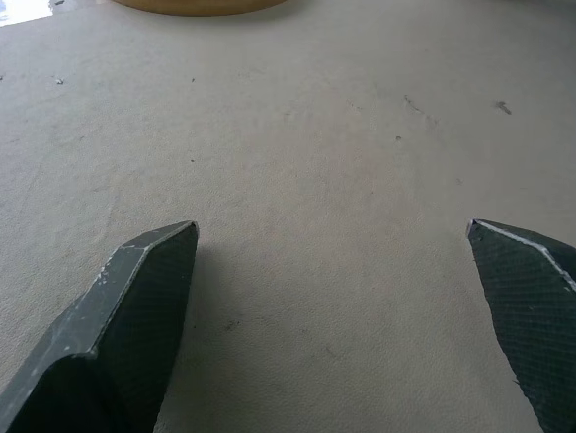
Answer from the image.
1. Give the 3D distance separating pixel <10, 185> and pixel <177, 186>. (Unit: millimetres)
48 millimetres
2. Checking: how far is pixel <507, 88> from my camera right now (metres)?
0.171 metres
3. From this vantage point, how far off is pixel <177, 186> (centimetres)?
11.9 centimetres
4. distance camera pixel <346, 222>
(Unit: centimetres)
11.4 centimetres
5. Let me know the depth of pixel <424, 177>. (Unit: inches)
5.1 inches
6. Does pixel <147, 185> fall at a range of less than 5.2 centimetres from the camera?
No
